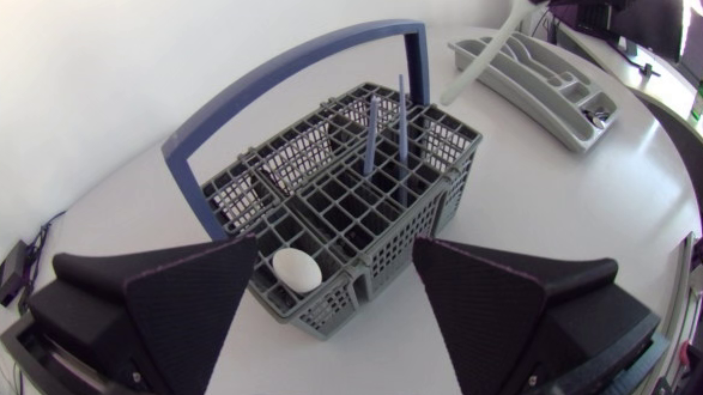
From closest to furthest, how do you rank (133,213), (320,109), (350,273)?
(350,273) → (320,109) → (133,213)

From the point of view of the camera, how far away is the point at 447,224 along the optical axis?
30.1 centimetres

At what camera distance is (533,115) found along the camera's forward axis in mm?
384

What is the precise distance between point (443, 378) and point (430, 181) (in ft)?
0.599

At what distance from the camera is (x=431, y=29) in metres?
0.692

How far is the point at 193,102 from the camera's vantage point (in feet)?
1.641

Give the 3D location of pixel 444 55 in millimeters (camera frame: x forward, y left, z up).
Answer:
(563, -231, 336)

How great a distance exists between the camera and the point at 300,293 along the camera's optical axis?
0.152 metres

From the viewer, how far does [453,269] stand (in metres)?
0.081

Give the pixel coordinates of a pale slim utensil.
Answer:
(480, 60)

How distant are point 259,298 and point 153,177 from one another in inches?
16.67

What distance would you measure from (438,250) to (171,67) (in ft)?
1.931

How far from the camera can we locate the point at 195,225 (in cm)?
33.7

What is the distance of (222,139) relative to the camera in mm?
453

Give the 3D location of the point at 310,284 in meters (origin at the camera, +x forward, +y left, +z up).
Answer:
(0.142, 0.022, -0.048)

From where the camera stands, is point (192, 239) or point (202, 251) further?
point (192, 239)

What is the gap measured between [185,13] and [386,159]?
0.501m

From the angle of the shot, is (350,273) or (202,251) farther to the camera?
(350,273)
